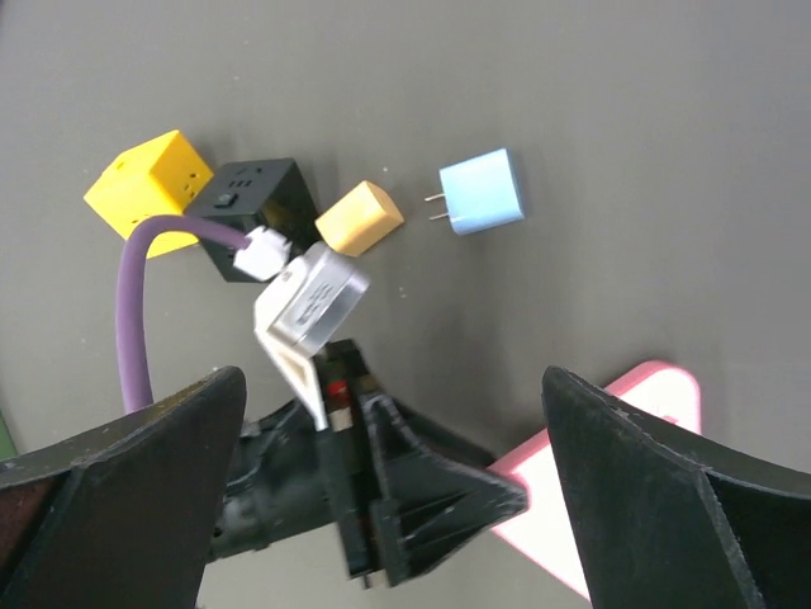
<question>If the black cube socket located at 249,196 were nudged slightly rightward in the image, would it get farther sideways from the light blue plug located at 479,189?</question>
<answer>No</answer>
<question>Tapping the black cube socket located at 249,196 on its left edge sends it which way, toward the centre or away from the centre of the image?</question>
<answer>Toward the centre</answer>
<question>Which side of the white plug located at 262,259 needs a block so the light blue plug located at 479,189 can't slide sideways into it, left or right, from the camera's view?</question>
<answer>Right</answer>
